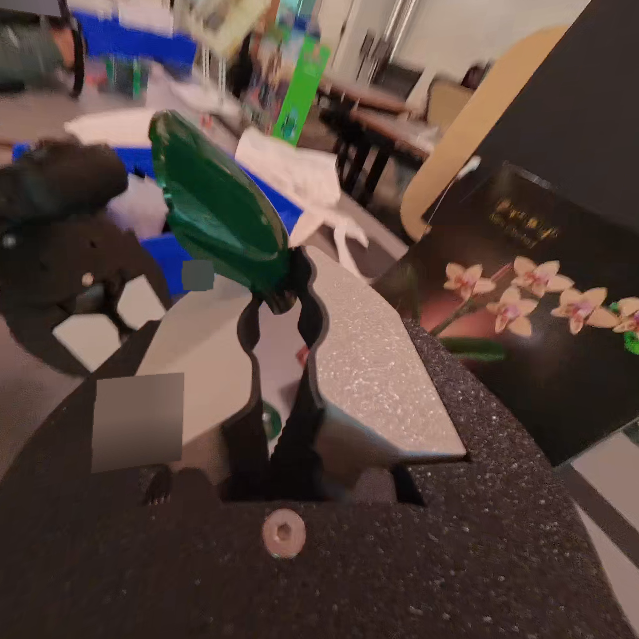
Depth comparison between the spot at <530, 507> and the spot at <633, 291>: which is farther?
the spot at <633, 291>
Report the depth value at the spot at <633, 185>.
about 29.8 cm
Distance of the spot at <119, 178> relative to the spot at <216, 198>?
about 8.9 cm
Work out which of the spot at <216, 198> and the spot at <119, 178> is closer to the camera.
the spot at <216, 198>
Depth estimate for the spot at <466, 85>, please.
about 377.4 cm
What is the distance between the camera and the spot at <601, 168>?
about 31.0 cm
